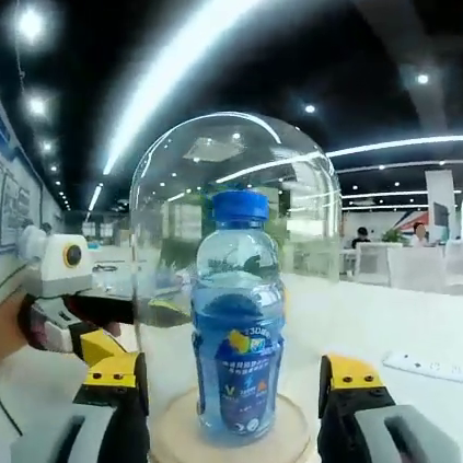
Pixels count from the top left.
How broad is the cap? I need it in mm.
18
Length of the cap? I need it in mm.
36
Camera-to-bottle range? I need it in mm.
141
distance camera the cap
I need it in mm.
150
